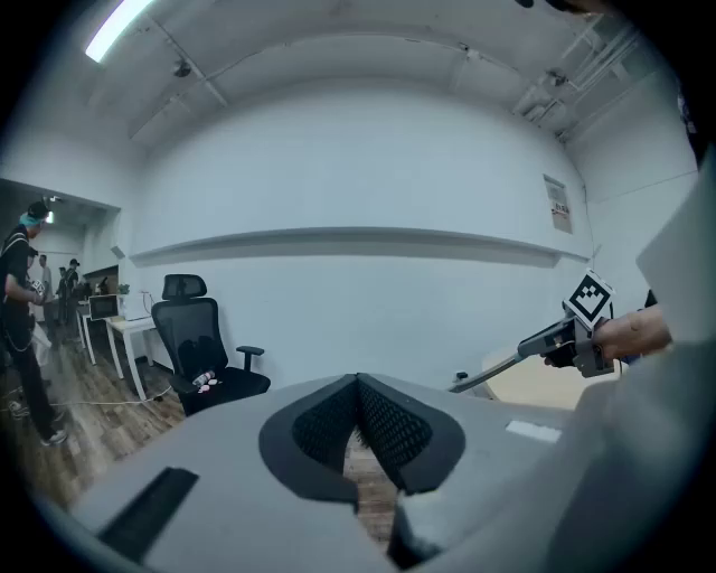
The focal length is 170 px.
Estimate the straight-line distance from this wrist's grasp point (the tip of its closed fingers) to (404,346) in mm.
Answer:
1205

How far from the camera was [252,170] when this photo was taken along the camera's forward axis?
1.010 metres

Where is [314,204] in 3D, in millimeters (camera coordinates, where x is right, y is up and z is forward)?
(-280, 537, 1018)

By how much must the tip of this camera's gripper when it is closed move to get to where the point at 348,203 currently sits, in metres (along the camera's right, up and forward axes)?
(-0.069, 0.587, 0.902)

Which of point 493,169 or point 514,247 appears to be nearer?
point 493,169

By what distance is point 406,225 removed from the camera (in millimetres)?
1011

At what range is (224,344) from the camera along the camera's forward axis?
1248mm

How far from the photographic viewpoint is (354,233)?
114.0 centimetres

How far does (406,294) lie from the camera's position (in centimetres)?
118.1

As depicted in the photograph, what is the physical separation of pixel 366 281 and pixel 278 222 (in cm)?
72.9

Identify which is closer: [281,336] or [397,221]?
[397,221]

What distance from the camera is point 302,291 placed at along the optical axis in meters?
1.201

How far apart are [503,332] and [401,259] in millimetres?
1127

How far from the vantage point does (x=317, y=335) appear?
1214mm

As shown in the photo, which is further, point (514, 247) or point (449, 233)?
point (514, 247)

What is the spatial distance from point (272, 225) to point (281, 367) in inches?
43.12

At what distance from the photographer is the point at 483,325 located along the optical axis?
46.26 inches

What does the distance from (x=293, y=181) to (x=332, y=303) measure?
90.0 cm

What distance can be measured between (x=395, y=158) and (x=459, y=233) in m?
0.671

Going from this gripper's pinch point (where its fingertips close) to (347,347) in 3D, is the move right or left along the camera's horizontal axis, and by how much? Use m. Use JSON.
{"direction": "left", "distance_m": 0.087}

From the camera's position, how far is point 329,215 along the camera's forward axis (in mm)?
1020

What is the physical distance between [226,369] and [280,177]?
4.941ft

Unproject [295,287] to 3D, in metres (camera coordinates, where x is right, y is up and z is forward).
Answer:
(-0.456, -0.001, 1.201)

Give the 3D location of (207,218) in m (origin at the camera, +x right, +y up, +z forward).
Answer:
(-1.209, 0.549, 1.042)

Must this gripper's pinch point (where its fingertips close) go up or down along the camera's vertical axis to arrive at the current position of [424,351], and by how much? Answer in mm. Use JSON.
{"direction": "down", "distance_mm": 444}
